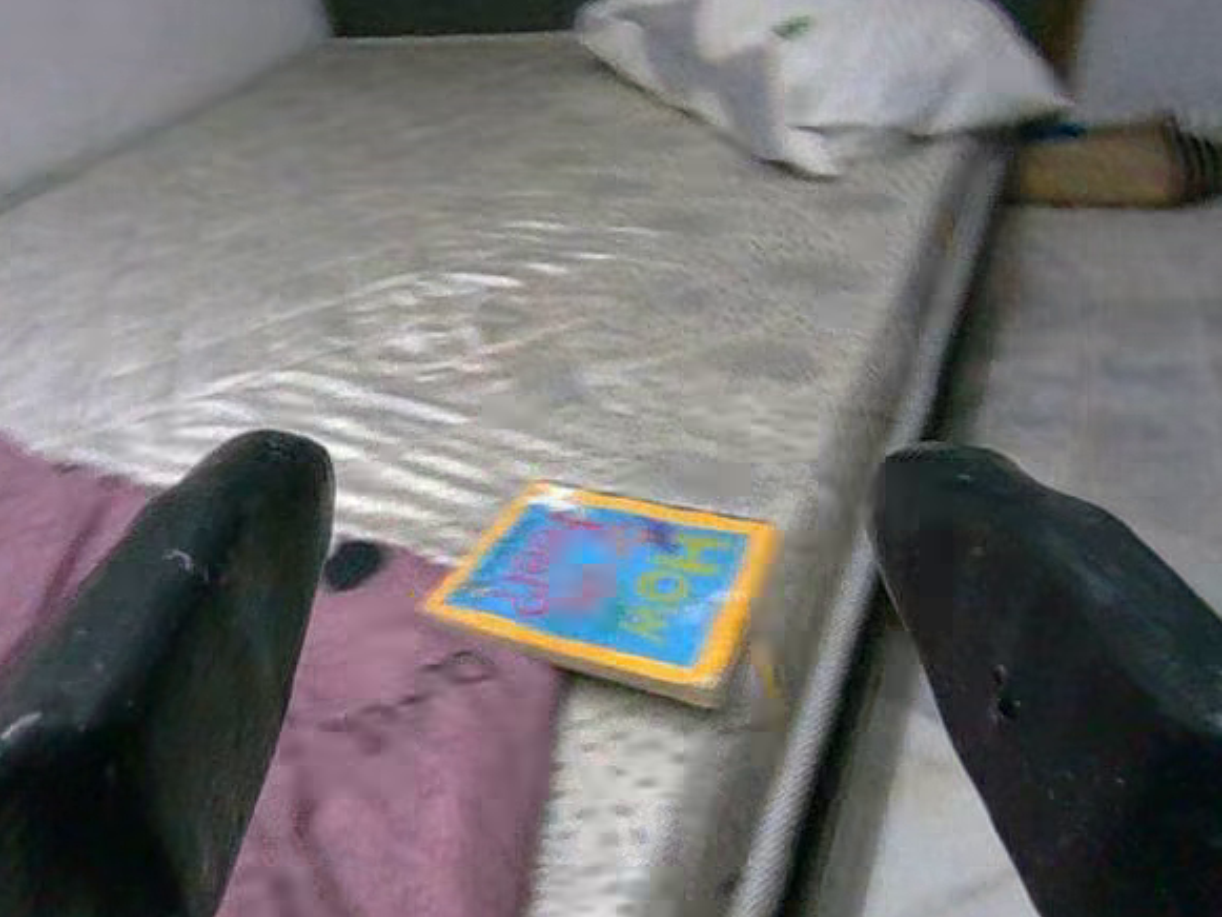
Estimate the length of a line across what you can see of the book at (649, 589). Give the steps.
True size ≈ 18.2 cm
Endpoints: (478, 541), (747, 618)
Size in pixels = √((747 - 478)² + (618 - 541)²) = 280 px
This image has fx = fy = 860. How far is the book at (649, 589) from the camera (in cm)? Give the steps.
Depth = focal length × true size / size in pixels = 860 × 18.2 / 280 = 55.9 cm
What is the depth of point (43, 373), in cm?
89.2
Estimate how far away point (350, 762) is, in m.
0.445
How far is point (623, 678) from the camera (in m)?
0.468
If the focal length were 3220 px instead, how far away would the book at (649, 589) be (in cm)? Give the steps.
Depth = focal length × true size / size in pixels = 3220 × 18.2 / 280 = 209.3 cm
